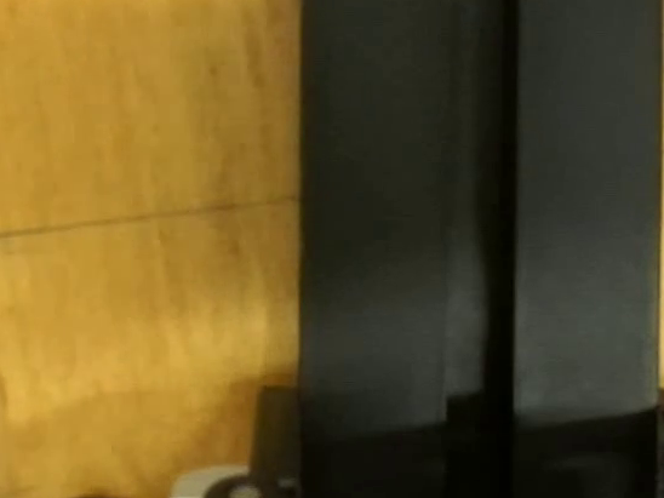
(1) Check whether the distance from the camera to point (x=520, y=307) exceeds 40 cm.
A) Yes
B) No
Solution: B) No
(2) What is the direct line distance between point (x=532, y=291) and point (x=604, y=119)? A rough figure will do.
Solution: 3 cm
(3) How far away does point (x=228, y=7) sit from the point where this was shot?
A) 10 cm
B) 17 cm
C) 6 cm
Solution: B) 17 cm
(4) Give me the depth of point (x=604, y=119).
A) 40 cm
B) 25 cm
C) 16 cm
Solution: C) 16 cm
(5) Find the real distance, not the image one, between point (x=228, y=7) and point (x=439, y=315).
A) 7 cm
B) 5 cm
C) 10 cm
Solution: A) 7 cm
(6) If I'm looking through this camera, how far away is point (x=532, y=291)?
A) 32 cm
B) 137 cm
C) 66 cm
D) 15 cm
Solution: D) 15 cm
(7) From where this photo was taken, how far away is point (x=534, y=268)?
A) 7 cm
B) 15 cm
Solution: B) 15 cm
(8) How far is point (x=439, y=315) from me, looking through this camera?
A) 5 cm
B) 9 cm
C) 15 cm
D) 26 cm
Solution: C) 15 cm
